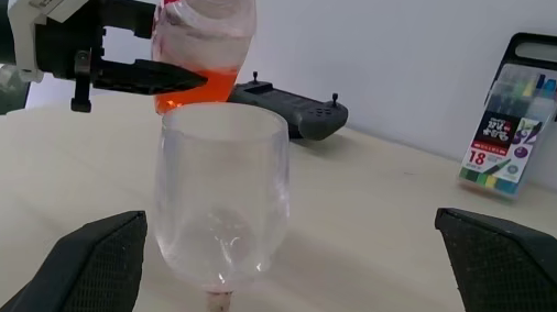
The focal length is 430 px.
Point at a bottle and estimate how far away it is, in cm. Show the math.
Location: (206, 13)
Endpoints: (154, 27), (254, 27)
Size in pixels = 254 - 154 = 100 px
Actual size ≈ 6.2 cm
Depth = focal length · actual size / size in pixels = 430 · 6.2 / 100 = 26.7 cm
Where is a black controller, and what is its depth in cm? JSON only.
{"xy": [314, 120], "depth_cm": 57.0}
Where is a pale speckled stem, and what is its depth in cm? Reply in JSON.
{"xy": [218, 301], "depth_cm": 22.8}
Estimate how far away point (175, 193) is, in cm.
19.0
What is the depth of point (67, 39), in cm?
24.8
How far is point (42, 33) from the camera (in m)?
0.241
